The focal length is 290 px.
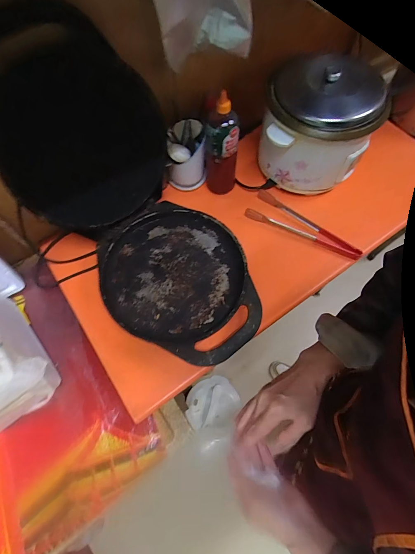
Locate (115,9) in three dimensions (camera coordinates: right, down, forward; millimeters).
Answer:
(-190, -554, 609)

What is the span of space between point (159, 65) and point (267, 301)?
0.751m

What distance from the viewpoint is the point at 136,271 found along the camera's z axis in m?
0.756

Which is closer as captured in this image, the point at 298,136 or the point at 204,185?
the point at 298,136

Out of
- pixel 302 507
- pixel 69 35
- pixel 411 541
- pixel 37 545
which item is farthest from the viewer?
pixel 37 545

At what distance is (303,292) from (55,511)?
74.6 cm

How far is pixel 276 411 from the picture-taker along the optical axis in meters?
0.416

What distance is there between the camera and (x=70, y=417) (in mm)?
698

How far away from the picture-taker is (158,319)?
0.702 m

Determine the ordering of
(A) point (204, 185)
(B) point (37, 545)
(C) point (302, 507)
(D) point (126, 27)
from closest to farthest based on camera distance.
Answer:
(C) point (302, 507) → (B) point (37, 545) → (D) point (126, 27) → (A) point (204, 185)

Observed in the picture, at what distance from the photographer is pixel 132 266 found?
2.493 feet

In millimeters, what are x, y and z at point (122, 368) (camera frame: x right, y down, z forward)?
(-215, 230, 741)

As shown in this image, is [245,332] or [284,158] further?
[284,158]

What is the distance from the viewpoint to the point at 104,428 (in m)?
0.680

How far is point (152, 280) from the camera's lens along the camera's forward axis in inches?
29.42

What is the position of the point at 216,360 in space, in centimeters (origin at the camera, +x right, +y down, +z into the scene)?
(2.0, 18.4, 64.7)

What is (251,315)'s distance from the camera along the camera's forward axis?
68.3cm

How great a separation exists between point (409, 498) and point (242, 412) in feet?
0.833

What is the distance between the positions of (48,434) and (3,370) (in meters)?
0.243

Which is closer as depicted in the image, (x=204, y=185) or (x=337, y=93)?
(x=337, y=93)

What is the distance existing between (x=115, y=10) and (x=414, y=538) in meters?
0.916

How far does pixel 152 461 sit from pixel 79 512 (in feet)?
0.595

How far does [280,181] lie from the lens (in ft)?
2.751
